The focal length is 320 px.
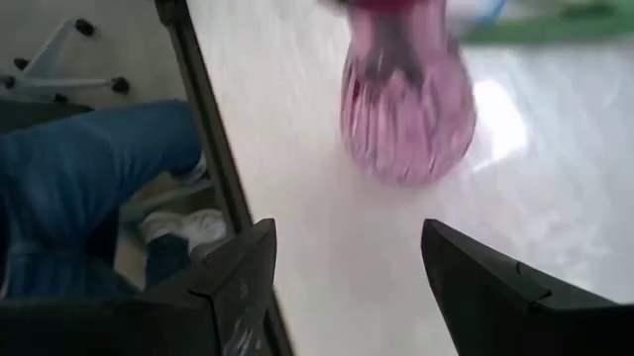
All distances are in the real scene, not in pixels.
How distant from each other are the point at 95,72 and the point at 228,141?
160.1 centimetres

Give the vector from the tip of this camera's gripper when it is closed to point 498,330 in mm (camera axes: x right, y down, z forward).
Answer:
(27, 13, -44)

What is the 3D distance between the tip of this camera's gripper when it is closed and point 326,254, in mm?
78

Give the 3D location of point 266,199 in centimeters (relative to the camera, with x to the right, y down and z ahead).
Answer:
(-3.3, 1.3, 19.8)

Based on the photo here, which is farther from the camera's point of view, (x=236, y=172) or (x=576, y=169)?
(x=236, y=172)

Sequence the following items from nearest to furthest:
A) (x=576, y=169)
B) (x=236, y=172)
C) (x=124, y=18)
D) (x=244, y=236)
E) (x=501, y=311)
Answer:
(x=501, y=311) < (x=244, y=236) < (x=576, y=169) < (x=236, y=172) < (x=124, y=18)

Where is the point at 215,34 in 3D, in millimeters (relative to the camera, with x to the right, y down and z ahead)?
(-75, -104, 227)

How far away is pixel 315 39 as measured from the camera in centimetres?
20.3

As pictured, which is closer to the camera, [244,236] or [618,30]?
[244,236]

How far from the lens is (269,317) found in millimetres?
188

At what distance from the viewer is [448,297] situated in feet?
0.283

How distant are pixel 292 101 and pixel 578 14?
0.518 ft

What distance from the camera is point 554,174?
0.156 meters

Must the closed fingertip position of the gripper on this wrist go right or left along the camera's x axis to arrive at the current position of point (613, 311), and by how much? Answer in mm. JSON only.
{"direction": "right", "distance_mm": 29}

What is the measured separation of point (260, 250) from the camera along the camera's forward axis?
8.2 centimetres

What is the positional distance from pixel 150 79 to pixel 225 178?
1347 mm

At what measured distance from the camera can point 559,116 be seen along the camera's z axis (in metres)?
0.158

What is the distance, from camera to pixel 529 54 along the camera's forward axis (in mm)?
166

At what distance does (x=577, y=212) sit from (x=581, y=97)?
0.057m

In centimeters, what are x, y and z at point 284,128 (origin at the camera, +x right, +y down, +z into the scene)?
(-2.2, -3.2, 20.1)

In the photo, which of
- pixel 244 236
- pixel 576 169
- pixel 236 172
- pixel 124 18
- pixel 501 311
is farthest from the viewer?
pixel 124 18

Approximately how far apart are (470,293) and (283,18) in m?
0.201

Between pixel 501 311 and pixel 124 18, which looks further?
pixel 124 18

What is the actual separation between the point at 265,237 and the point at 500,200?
0.129 m

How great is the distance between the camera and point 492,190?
16.2 centimetres

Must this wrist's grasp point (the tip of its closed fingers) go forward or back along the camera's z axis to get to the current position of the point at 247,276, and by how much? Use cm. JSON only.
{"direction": "back", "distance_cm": 3.6}

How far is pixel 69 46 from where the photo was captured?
1.486m
